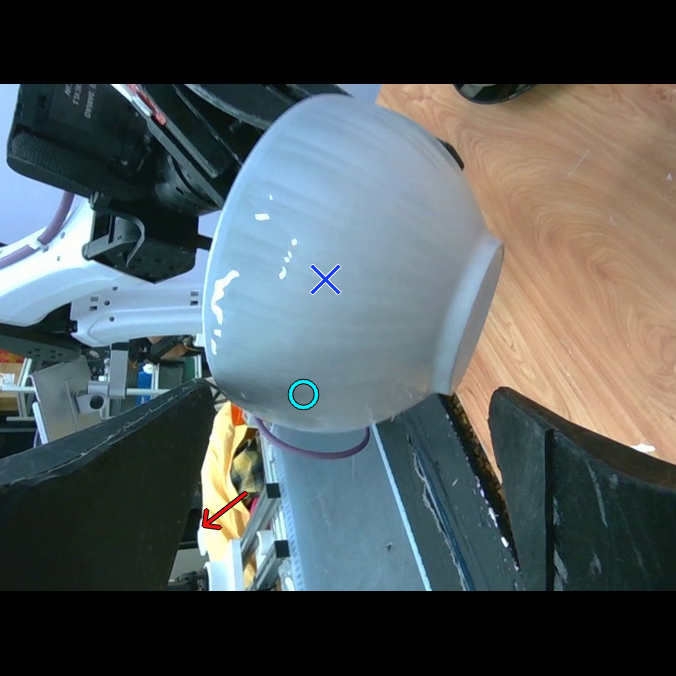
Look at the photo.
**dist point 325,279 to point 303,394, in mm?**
36

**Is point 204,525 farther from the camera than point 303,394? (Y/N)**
Y

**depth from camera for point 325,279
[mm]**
119

